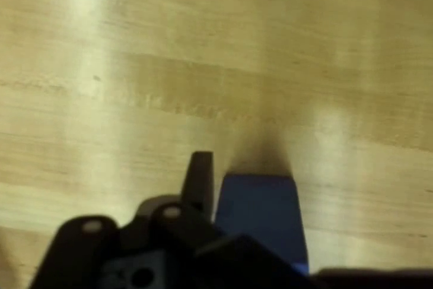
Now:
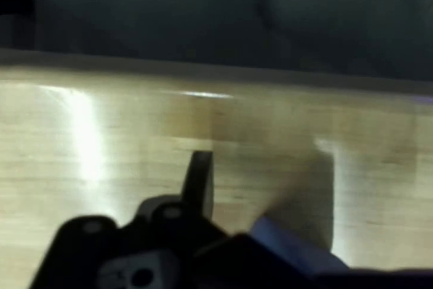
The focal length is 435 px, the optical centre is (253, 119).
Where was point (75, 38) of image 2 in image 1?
out of view
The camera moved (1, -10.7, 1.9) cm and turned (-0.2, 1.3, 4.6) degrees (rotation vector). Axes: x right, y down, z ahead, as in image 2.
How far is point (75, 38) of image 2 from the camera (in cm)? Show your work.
Match in image 1: out of view, so can't triangulate
Depth ≈ 115.9 cm
